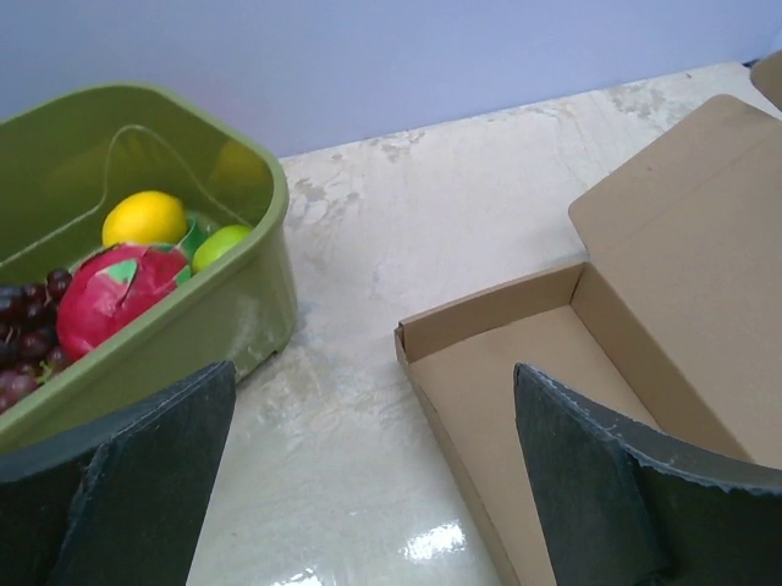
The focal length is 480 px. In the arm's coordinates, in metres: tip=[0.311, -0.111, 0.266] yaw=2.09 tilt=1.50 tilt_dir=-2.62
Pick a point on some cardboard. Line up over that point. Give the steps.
Cardboard: pixel (657, 329)
Going straight down, the gripper lands at: (399, 542)
Offset right in the picture ≈ 0.208 m
Offset up in the picture ≈ 0.139 m
Picture right, in the arm's axes = (cos(yaw), sin(yaw)) = (cos(2.09), sin(2.09)) = (-0.496, 0.868)
Picture up, in the arm's axes = (-sin(yaw), cos(yaw)) = (-0.868, -0.496)
Move = offset right · picture right + offset up · picture up = 0.208 · (-0.496, 0.868) + 0.139 · (-0.868, -0.496) = (-0.224, 0.112) m
Goal = tip + move = (0.311, -0.111) + (-0.224, 0.112) = (0.087, 0.001) m
Length of the move = √((-0.224)² + 0.112²) = 0.250 m
Lined up before moving (within 0.02 m)? 0.250 ≥ 0.02, so no
